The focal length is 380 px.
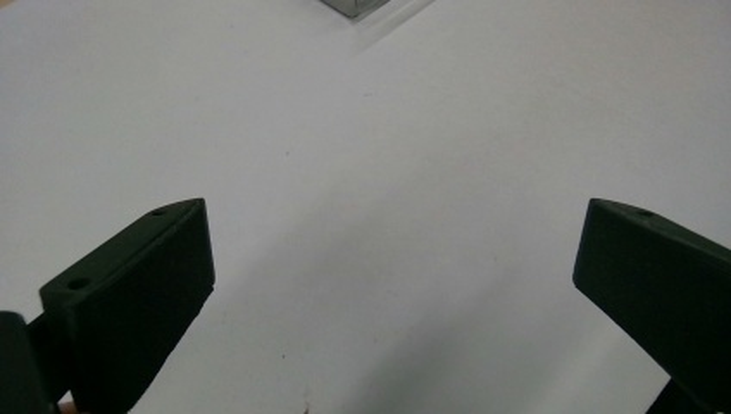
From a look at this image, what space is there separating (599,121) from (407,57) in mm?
114

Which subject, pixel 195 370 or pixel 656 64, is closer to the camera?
pixel 195 370

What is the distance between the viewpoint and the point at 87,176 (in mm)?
218

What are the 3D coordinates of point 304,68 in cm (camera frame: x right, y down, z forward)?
(-3.9, -8.9, 23.9)

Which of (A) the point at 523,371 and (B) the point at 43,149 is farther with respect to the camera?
(B) the point at 43,149

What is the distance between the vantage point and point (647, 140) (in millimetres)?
185

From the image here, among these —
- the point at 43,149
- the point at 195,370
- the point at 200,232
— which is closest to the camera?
the point at 200,232

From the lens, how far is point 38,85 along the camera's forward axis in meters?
0.262

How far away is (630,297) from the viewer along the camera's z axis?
79 millimetres

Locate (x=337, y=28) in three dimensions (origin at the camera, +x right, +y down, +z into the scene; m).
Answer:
(-0.019, -0.121, 0.253)

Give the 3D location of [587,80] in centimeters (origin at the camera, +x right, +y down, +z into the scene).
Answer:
(12.3, -7.1, 20.6)

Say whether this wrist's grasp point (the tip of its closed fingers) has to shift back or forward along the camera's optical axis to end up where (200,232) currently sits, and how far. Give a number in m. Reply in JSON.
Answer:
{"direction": "back", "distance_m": 0.023}

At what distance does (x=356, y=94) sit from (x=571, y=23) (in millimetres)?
140

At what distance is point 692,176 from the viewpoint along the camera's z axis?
0.173 metres

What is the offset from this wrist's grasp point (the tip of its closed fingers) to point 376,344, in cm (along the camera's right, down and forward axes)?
(-0.5, 5.5, 4.5)

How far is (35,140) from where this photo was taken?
0.237 meters

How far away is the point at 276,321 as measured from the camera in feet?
0.544

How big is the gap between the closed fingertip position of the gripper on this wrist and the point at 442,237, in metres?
0.070

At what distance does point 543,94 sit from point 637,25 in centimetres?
8.0

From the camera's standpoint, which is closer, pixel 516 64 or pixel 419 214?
pixel 419 214

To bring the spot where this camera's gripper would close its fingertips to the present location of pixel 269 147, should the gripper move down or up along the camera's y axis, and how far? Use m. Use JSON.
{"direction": "up", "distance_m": 0.036}

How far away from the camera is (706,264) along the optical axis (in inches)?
2.50

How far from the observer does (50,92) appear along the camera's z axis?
0.845ft

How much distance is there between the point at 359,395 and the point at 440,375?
1.31 inches

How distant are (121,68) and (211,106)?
0.088m

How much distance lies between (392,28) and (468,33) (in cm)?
4.9

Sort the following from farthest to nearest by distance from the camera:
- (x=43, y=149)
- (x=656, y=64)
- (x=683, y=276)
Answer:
(x=43, y=149), (x=656, y=64), (x=683, y=276)
